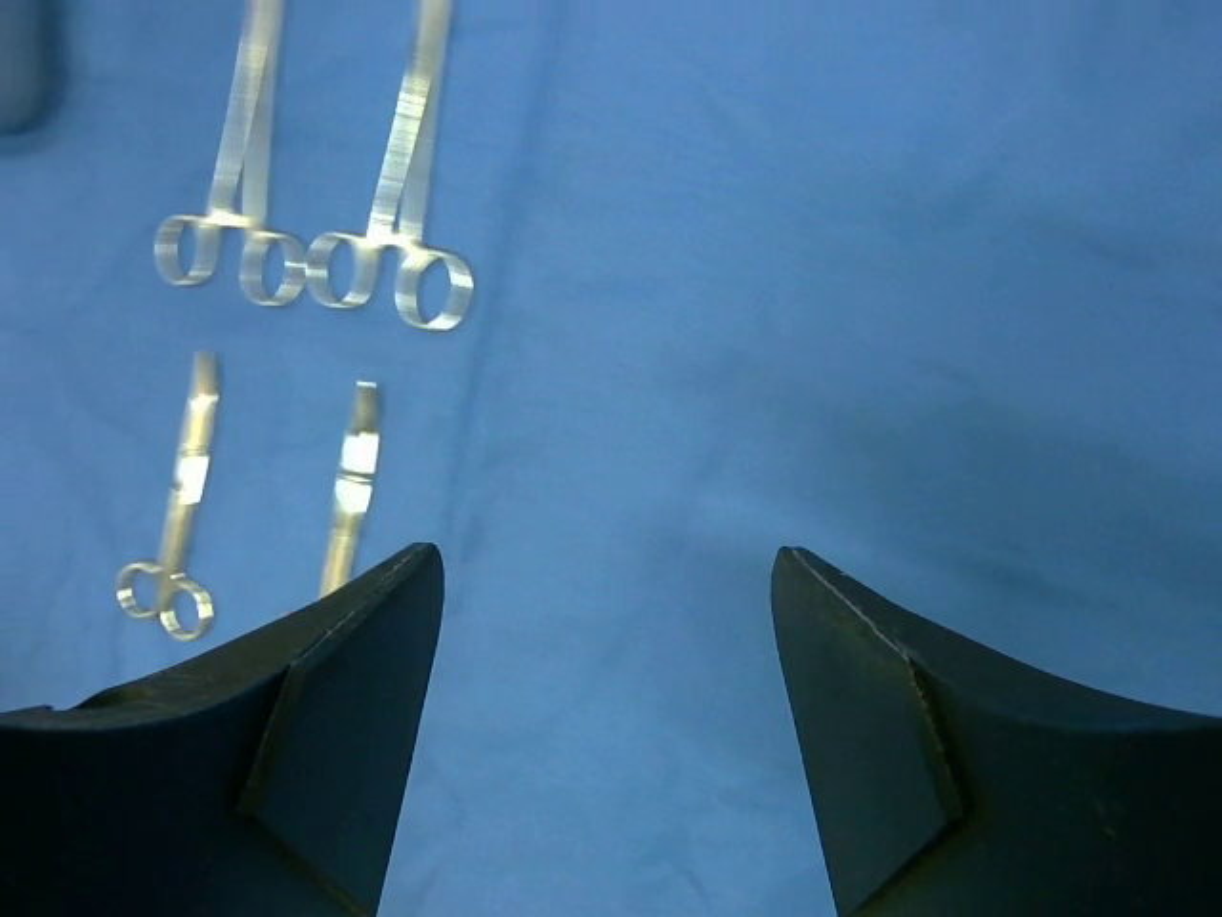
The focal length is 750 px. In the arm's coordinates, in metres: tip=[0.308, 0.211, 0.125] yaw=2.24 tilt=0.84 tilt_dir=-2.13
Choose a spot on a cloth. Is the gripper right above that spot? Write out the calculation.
Cloth: at (850, 281)
Spot straight below the gripper: (719, 481)
Gap right in the picture ≈ 0.041 m
Gap up in the picture ≈ 0.067 m
Picture right, in the arm's axes = (cos(yaw), sin(yaw)) = (cos(2.24), sin(2.24)) = (-0.620, 0.784)
Picture up, in the arm's axes = (-sin(yaw), cos(yaw)) = (-0.784, -0.620)
Move = gap right * picture right + gap up * picture up = 0.041 * (-0.620, 0.784) + 0.067 * (-0.784, -0.620) = (-0.078, -0.009) m
Goal = tip + move = (0.308, 0.211) + (-0.078, -0.009) = (0.230, 0.202) m
Length of the move = sqrt((-0.078)^2 + (-0.009)^2) = 0.079 m
Lined up (within 0.02 m)? 0.079 >= 0.02, so no
